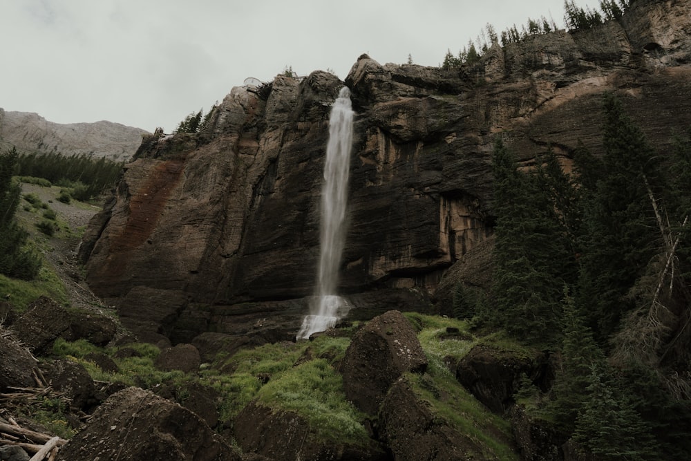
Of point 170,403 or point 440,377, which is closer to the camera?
point 170,403

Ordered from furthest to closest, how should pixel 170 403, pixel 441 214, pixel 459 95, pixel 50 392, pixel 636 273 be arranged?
pixel 459 95 → pixel 441 214 → pixel 636 273 → pixel 50 392 → pixel 170 403

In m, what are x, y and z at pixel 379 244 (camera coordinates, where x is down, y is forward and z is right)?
(1.24, 37.75, 3.00)

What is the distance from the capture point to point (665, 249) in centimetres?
1517

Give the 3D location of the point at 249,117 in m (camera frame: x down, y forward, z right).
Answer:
(-14.84, 55.28, -12.54)

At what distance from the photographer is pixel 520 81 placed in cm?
4253

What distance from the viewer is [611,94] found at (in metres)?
22.0

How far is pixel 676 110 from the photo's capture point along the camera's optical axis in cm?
3456

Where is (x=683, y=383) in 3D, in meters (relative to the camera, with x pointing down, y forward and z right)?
(4.26, 11.77, 9.41)

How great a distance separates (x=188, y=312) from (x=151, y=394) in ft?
110

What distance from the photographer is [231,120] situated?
5384 centimetres

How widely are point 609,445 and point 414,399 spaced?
476 centimetres

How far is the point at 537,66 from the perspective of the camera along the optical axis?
143 ft

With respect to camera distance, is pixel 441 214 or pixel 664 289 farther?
pixel 441 214

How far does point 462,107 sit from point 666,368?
3368cm

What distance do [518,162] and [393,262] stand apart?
553 inches

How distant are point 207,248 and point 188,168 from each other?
1327cm

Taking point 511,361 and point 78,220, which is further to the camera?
point 78,220

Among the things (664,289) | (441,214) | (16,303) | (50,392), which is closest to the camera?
(50,392)

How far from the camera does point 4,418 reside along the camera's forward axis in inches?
312

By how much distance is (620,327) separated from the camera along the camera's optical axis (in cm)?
1529

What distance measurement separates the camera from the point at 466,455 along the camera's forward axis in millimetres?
10297

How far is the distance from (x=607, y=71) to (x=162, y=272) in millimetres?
47689
